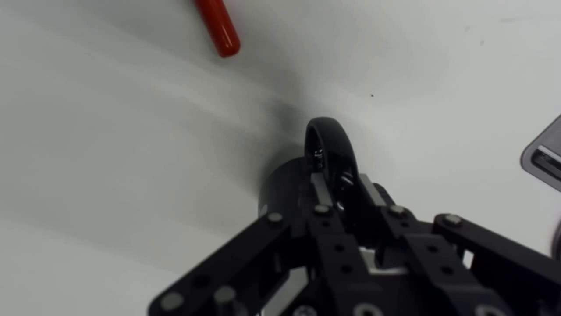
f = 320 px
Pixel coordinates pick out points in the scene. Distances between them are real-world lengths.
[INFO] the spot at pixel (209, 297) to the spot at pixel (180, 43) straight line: 19.5cm
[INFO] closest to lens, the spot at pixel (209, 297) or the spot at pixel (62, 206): the spot at pixel (209, 297)
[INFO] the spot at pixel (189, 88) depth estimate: 24.7cm
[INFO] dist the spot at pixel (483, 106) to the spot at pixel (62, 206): 37.1cm
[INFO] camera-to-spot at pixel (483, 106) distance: 24.8cm
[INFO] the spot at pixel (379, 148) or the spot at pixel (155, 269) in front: the spot at pixel (379, 148)
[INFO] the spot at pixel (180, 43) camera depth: 23.0cm
